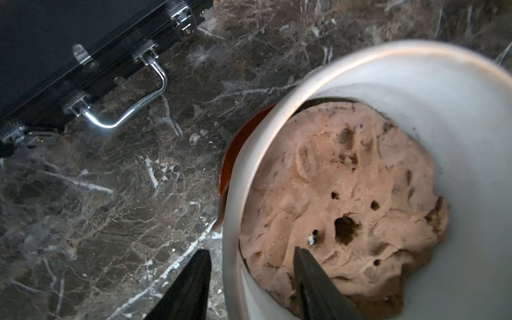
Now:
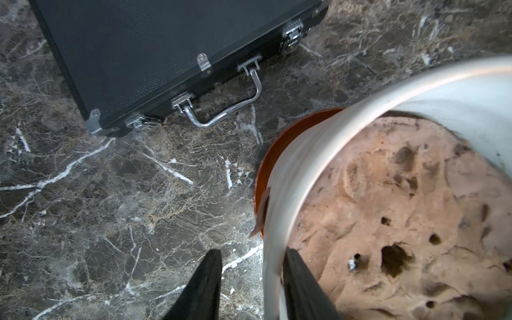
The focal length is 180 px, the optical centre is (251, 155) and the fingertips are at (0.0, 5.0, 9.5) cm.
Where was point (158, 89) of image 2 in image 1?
[29, 90]
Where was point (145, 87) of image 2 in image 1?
[12, 91]
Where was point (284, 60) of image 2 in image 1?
[188, 47]
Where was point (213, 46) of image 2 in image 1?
[90, 35]
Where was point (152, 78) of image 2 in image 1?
[20, 79]
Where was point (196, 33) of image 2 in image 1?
[67, 23]
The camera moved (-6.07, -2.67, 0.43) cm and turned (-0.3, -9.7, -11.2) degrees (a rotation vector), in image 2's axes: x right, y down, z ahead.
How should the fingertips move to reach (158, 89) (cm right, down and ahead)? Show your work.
Same point in image 1: (29, 90)
Lens distortion: small
Without the rotation = (29, 90) rotated by (0.3, 9.7, 11.2) degrees = (106, 67)
Shift in x = 106 - 158 = -52 px
Pixels from centre = 106 - 251 = -145 px
Depth = (focal length · move right - pixels from centre · move ahead) / shift = (180 · (-6.07) - (-145) · 0.43) / (-52) = (-1092.6 - (-62.35)) / (-52) = -1030.25 / (-52) = 19.8 cm
Right of the camera ≈ -10.3 cm
Down from the camera ≈ -6.8 cm
Offset = (right, down, depth) - fingertips = (-10.3, -6.8, 19.8) - (0.0, 5.0, 9.5) = (-10.3, -11.8, 10.3) cm
Is that point where the fingertips would close? no
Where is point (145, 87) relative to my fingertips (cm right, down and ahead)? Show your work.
Same point in image 1: (12, 91)
Lens distortion: small
Without the rotation = (12, 91) rotated by (0.3, 9.7, 11.2) degrees = (94, 66)
Shift in x = 94 - 145 = -51 px
Pixels from centre = 94 - 251 = -157 px
Depth = (focal length · move right - pixels from centre · move ahead) / shift = (180 · (-6.07) - (-157) · 0.43) / (-51) = (-1092.6 - (-67.51)) / (-51) = -1025.09 / (-51) = 20.1 cm
Right of the camera ≈ -11.9 cm
Down from the camera ≈ -7.1 cm
Offset = (right, down, depth) - fingertips = (-11.9, -7.1, 20.1) - (0.0, 5.0, 9.5) = (-11.9, -12.1, 10.6) cm
Is that point where the fingertips would close? no
